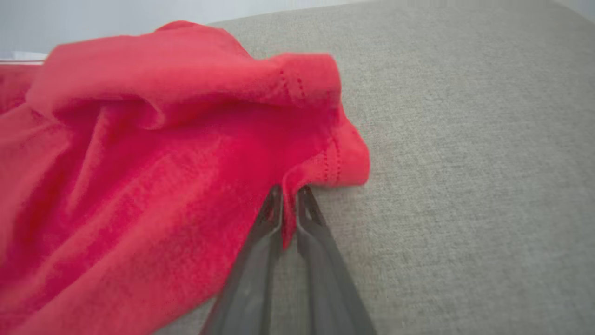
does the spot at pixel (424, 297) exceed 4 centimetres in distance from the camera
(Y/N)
Y
